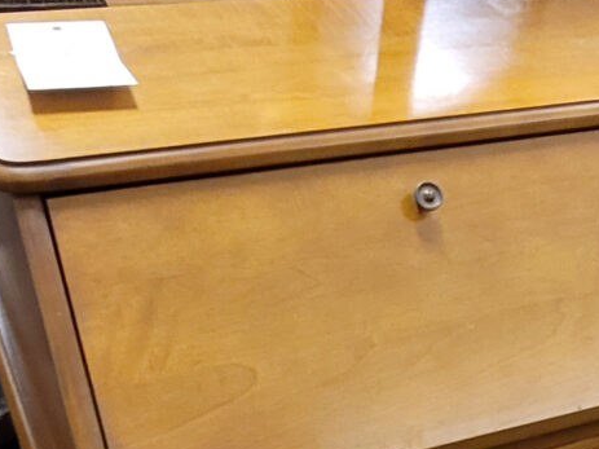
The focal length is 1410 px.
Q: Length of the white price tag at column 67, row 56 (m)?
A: 0.12 m
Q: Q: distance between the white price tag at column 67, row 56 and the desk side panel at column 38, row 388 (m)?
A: 0.31 m
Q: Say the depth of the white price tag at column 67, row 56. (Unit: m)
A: 1.29 m
